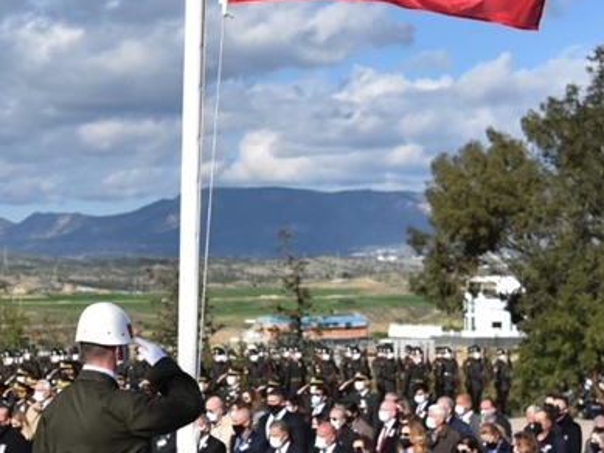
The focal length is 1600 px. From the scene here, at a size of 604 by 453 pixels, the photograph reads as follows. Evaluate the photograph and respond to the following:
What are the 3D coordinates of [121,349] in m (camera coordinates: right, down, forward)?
(-0.83, 0.57, 7.38)

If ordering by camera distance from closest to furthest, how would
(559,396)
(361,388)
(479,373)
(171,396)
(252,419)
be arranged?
1. (171,396)
2. (252,419)
3. (559,396)
4. (361,388)
5. (479,373)

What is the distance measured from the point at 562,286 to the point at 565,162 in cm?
531

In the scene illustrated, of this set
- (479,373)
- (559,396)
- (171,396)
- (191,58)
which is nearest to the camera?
(171,396)

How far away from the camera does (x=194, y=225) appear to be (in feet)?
27.6

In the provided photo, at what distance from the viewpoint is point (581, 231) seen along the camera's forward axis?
161 ft

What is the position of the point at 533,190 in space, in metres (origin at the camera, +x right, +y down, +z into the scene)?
(7.18, -1.14, 50.45)

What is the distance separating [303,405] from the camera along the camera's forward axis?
63.7 feet

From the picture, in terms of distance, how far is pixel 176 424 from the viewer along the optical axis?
705 centimetres

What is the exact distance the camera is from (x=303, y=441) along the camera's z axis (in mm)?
16621

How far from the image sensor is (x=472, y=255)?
52.1m

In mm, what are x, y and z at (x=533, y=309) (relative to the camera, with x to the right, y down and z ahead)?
(6913, 2490, 48639)

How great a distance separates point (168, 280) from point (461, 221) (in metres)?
24.7

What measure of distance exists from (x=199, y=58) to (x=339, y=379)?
2870cm

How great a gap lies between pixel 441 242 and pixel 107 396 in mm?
45097

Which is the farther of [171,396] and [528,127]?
[528,127]

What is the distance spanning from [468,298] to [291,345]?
7.56 m

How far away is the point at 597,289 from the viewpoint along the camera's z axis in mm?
47450

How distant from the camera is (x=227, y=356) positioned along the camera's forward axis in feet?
142

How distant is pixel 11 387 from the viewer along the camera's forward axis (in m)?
22.5

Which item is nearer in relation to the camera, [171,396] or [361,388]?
[171,396]

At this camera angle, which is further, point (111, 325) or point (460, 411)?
point (460, 411)

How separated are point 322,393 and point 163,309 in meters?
42.1
